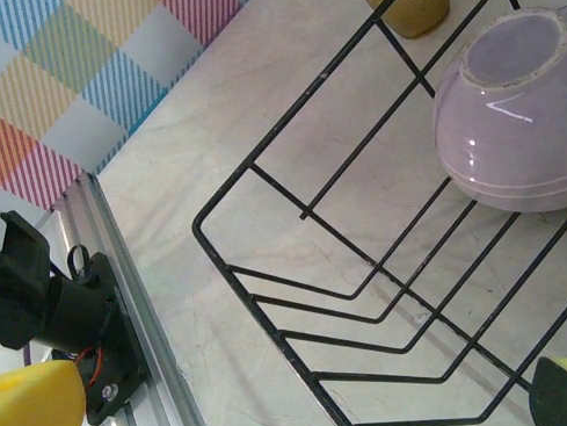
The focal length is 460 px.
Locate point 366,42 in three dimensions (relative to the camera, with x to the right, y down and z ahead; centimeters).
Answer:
(8.1, -16.6, 43.9)

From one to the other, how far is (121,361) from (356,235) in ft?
0.785

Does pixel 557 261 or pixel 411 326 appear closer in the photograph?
pixel 557 261

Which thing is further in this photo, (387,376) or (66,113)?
(66,113)

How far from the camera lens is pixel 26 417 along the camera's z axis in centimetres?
7.7

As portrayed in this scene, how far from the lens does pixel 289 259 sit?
14.28 inches

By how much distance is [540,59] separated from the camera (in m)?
0.202

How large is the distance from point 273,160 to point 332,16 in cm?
18.9

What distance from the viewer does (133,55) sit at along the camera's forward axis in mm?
656

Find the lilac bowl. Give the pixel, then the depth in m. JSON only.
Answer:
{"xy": [549, 106], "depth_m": 0.198}

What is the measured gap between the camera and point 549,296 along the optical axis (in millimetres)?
238

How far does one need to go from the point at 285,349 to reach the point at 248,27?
0.526m

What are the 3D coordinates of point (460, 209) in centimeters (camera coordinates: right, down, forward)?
(11.6, -0.2, 29.3)

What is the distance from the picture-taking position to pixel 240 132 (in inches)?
19.46

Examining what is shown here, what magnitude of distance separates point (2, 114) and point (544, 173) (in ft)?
2.128

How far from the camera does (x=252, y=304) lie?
201 mm

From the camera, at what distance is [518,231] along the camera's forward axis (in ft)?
0.861

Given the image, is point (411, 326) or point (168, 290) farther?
point (168, 290)
